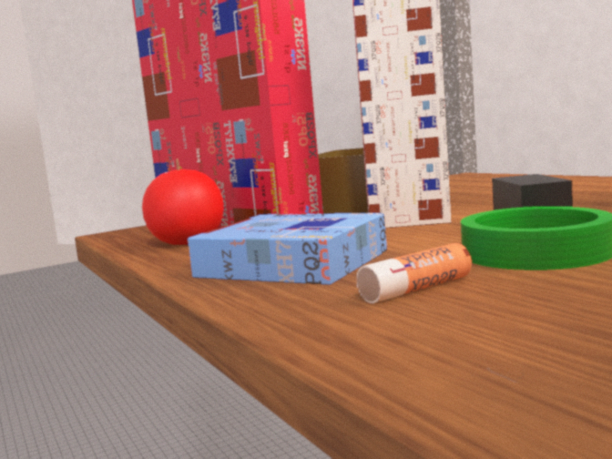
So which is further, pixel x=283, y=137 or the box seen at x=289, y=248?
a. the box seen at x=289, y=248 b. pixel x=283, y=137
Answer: b
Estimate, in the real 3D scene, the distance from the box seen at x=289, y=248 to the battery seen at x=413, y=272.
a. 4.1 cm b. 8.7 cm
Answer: b
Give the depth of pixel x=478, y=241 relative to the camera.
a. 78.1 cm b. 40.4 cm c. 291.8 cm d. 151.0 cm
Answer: b
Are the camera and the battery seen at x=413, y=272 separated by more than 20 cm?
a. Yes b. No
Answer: a
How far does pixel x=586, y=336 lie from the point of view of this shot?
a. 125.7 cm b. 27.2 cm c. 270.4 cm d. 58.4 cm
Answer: b
